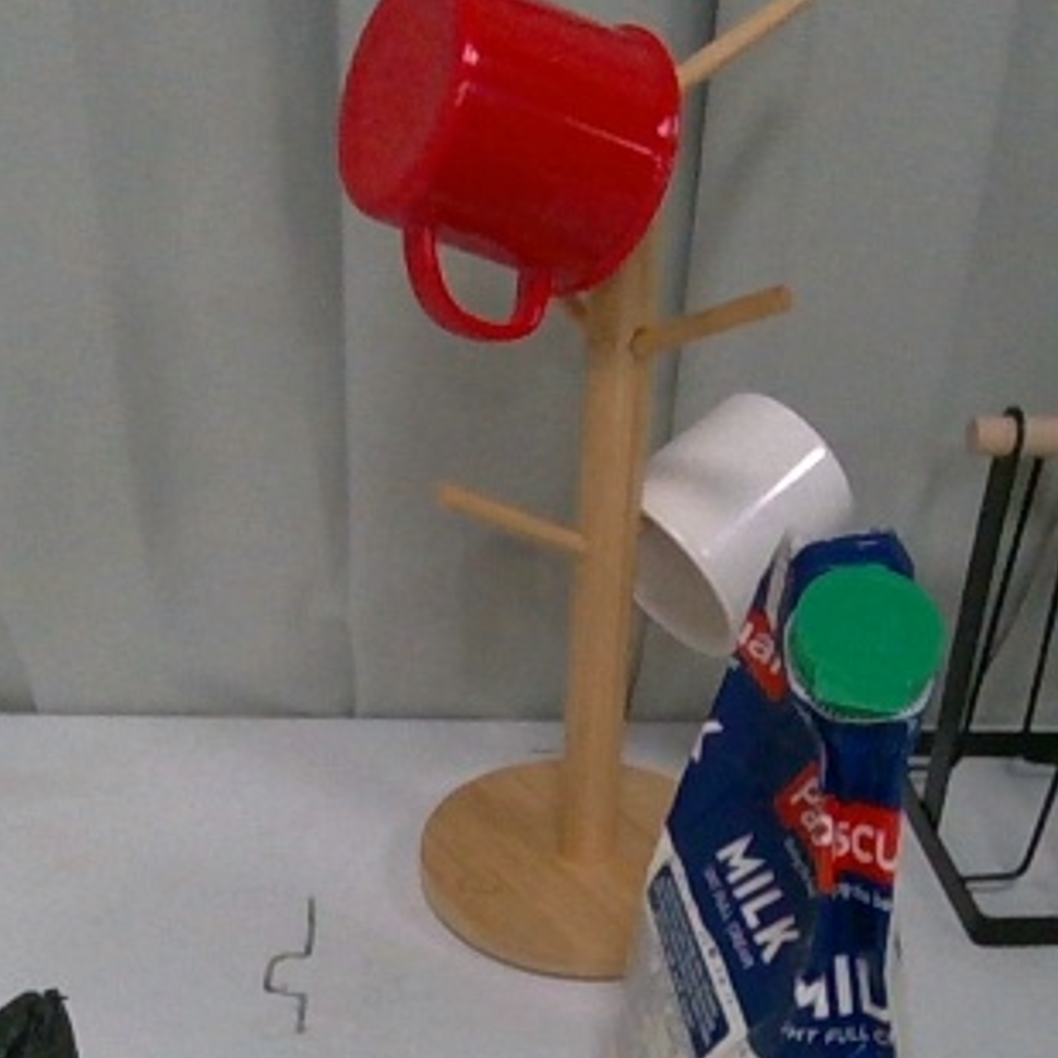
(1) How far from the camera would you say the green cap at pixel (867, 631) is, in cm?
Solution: 27.9
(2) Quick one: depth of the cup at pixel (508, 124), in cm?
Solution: 34.8
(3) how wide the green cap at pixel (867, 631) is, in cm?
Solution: 3.1
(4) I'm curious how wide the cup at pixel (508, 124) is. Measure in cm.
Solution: 9.0
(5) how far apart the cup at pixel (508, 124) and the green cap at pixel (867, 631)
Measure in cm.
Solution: 16.7
